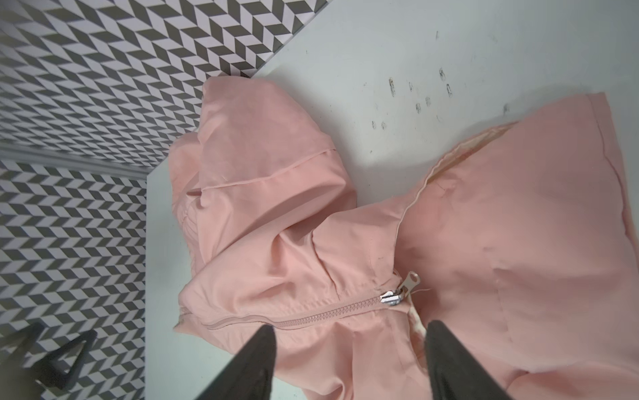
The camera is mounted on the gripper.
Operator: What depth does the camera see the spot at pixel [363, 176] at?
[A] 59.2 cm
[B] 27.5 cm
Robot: [B] 27.5 cm
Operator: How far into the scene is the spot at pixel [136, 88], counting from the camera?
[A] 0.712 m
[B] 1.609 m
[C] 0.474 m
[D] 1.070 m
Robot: [C] 0.474 m
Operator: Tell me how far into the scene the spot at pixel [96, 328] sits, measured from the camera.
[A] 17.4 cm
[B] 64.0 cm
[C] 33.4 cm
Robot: [B] 64.0 cm
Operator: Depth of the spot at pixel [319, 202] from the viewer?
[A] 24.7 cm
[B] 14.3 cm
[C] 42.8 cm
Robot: [A] 24.7 cm
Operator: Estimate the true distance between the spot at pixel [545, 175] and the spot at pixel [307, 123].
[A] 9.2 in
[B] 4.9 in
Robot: [A] 9.2 in
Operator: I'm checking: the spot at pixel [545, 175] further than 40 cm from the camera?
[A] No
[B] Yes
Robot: [A] No
